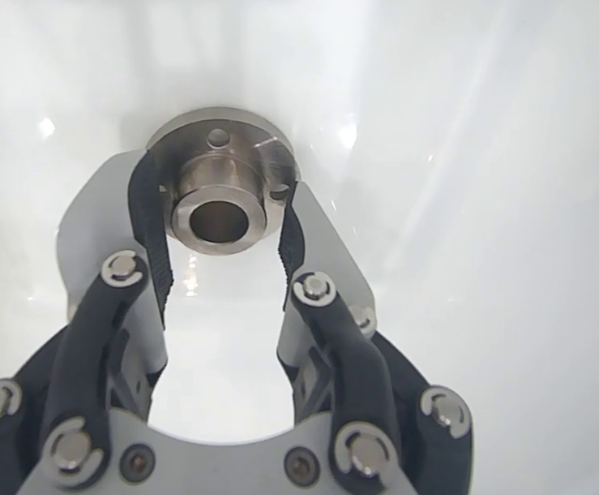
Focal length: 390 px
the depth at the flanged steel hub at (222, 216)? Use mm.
129 mm
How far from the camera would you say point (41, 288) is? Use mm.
161 mm
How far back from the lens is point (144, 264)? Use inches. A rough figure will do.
3 in
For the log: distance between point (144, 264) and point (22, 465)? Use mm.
43 mm
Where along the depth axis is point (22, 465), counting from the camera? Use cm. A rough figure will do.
6 cm
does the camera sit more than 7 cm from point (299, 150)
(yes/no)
yes
